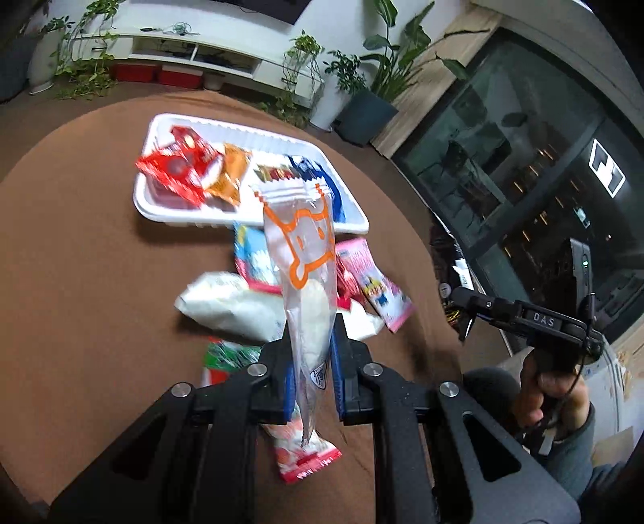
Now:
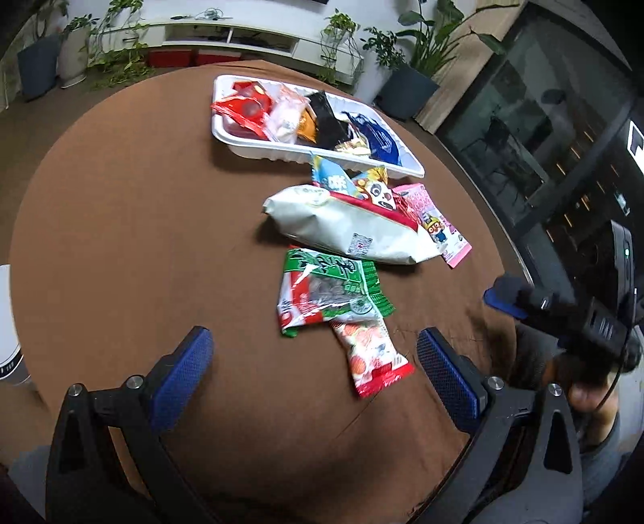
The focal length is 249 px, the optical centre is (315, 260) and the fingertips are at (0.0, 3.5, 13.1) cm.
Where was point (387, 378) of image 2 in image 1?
[313, 465]
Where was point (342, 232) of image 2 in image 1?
[263, 324]
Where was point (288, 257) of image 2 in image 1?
[207, 351]
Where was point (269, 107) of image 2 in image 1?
[199, 162]
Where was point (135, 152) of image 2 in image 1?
[51, 223]
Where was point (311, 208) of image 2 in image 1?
[227, 304]
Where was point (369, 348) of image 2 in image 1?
[293, 441]
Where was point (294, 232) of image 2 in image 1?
[212, 326]
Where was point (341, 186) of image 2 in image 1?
[265, 265]
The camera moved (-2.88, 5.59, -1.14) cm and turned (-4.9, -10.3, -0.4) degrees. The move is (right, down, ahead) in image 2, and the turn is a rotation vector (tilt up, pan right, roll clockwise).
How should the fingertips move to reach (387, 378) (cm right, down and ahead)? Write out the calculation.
Match in image 1: (313, 465)
Lens distortion: too large to triangulate
Depth by eye ≈ 16.3 cm
Right of the camera ≈ 5.2 cm
Down from the camera ≈ 8.7 cm
From the fingertips = (right, down, depth) - fingertips = (5.2, 8.7, 16.3) - (0.0, 3.5, 13.1) = (5.2, 5.2, 3.2) cm
Between the fingers? no
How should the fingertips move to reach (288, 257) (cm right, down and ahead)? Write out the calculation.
Match in image 1: (207, 351)
Lens distortion: too large to triangulate
Depth by eye ≈ 19.2 cm
Right of the camera = (x - centre x) * depth / focal length = (288 - 315) * 19.2 / 249 = -2.1 cm
Down from the camera = (y - centre y) * depth / focal length = (257 - 260) * 19.2 / 249 = -0.2 cm
From the fingertips = (right, down, depth) - fingertips = (-2.1, -0.2, 19.2) - (0.0, 3.5, 13.1) = (-2.1, -3.7, 6.1) cm
Between the fingers? no
